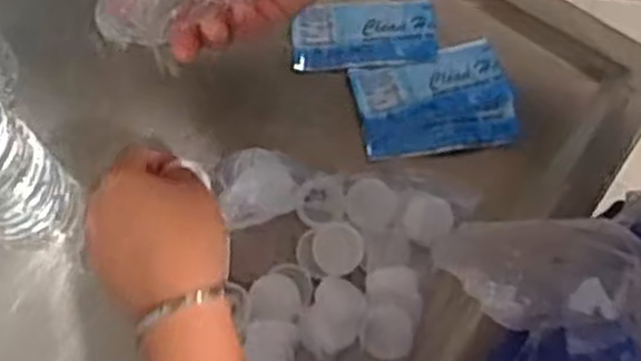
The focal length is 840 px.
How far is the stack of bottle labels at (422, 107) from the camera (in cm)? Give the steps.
Endpoints: (359, 123), (514, 88)
Physical span ~ 10.7 cm
Span in the image = sqrt((514 - 359)**2 + (123 - 88)**2) = 159 px
Distance = focal length * physical span / span in the image = 840 * 10.7 / 159 = 56.5 cm
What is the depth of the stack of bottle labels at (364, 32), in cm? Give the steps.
Endpoints: (290, 40), (437, 30)
Physical span ~ 10.1 cm
Span in the image = sqrt((437 - 290)**2 + (40 - 30)**2) = 147 px
Distance = focal length * physical span / span in the image = 840 * 10.1 / 147 = 57.7 cm
